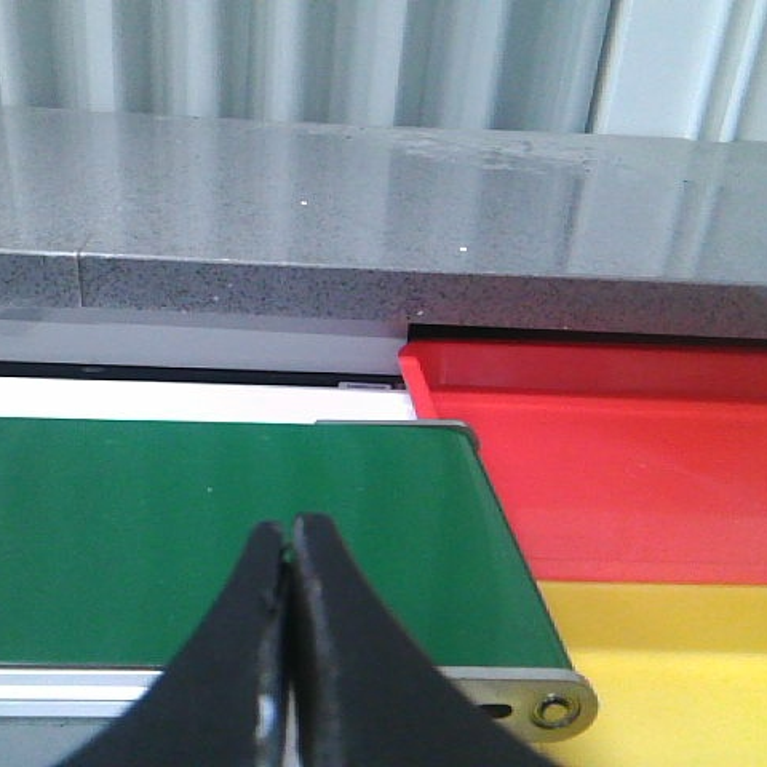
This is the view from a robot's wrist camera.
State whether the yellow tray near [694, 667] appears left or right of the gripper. Right
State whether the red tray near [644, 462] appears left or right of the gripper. Right
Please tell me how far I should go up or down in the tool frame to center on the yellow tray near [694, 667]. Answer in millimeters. Down 169 millimeters
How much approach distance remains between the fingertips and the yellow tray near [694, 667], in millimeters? About 175 millimeters
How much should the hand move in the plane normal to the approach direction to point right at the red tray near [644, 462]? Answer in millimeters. Right 215 millimeters and down 157 millimeters
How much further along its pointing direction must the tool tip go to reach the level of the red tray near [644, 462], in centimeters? About 33.9 centimeters
